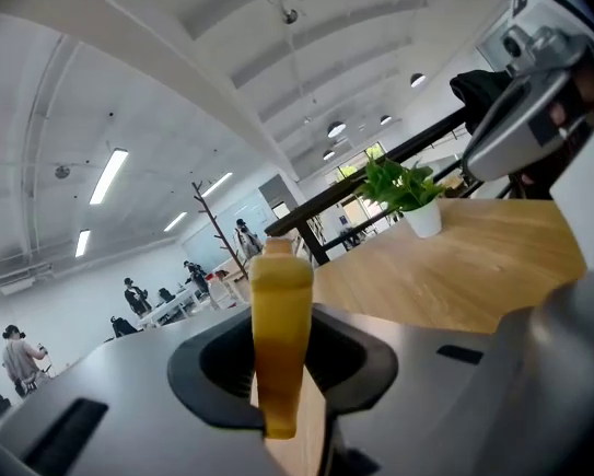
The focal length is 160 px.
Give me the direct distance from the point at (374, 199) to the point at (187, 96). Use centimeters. around 142.3 centimeters
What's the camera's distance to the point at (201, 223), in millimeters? around 5832 millimeters
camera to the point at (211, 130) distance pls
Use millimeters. around 3196 millimeters
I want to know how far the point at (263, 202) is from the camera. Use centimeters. around 577.0 centimeters
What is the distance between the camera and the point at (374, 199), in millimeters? around 459 millimeters
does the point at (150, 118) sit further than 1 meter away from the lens yes
